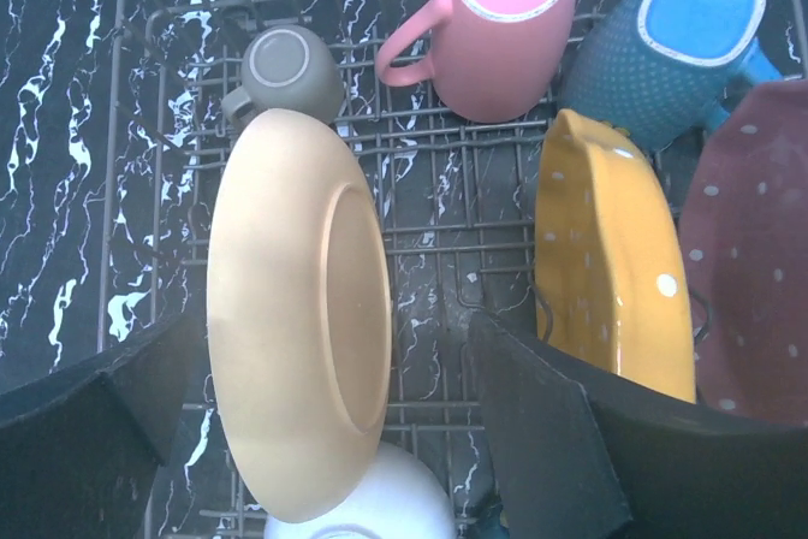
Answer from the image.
If this photo were flipped horizontally, which side would the pink plate at (762, 219) be on, right or left?
Answer:
left
If the right half of the photo were blacked out, could you still see the part of the pink plate at (762, 219)?
Answer:
no
